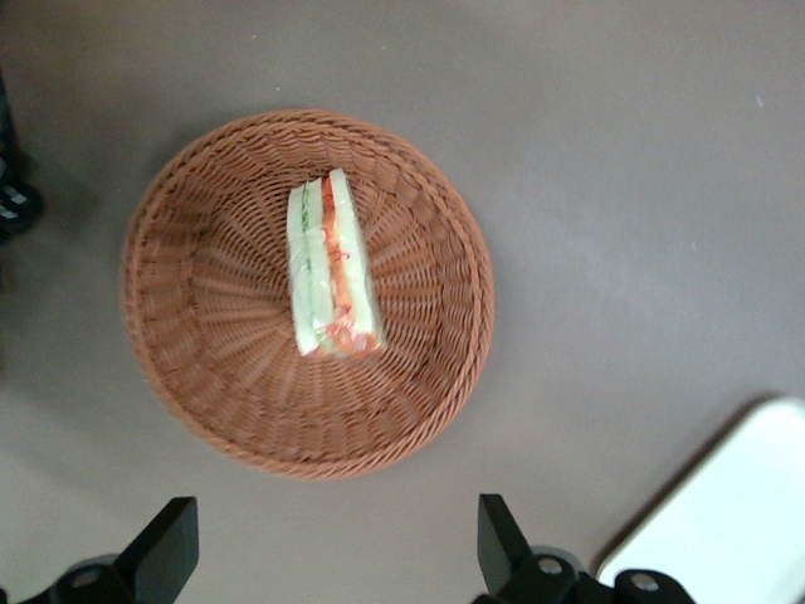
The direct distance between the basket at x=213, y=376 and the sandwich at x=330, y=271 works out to 0.18m.
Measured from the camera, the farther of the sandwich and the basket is the basket.
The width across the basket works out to 0.29m.
